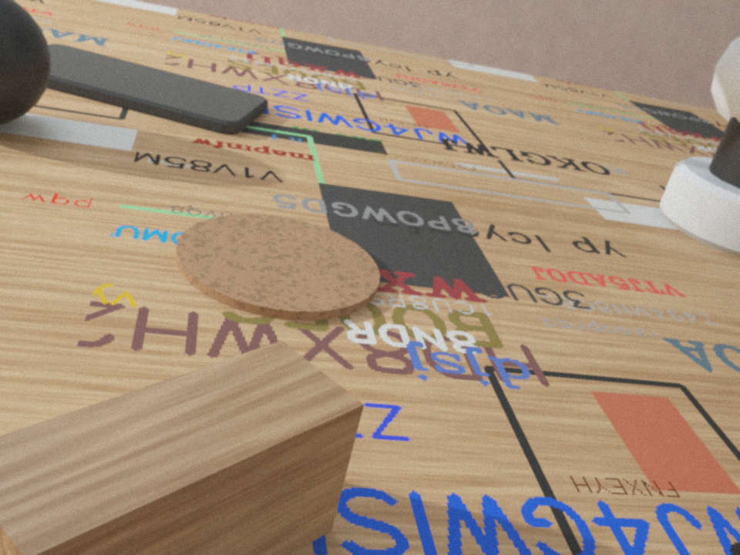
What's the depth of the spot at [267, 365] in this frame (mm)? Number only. 194
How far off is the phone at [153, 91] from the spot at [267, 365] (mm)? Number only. 339
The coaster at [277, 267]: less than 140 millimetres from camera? No.
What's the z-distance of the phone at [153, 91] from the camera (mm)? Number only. 485
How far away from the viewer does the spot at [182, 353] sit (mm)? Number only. 263
